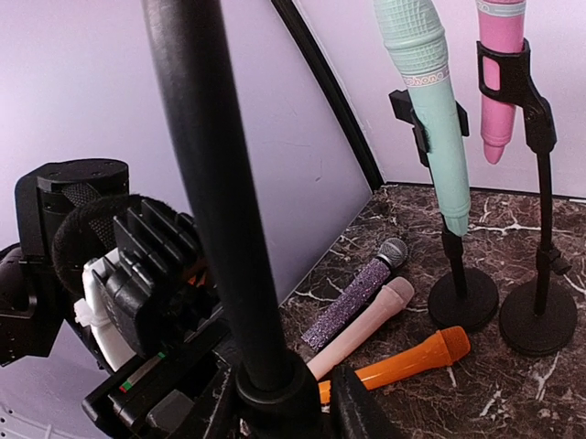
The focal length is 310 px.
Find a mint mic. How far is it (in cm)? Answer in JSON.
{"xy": [430, 101], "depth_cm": 19.7}
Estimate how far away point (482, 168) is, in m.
0.538
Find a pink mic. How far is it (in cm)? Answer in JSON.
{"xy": [502, 33], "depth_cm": 14.6}
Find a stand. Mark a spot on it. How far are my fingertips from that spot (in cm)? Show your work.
Where the fingertips would meet: pixel (285, 379), depth ≈ 9.4 cm
Stand: pixel (206, 165), depth ≈ 4.5 cm
Forward = object depth - fingertip depth = 4.5 - 9.4 = -4.9 cm
Right of the fingertips ≈ -1.2 cm
Down from the fingertips ≈ -6.0 cm
Total distance = √(forward² + right² + down²) = √((-4.9)² + (-1.2)² + (-6.0)²) = 7.8 cm
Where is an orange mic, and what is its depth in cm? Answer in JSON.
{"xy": [403, 359], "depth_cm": 35.3}
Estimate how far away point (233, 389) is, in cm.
7.4
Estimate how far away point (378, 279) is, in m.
0.490
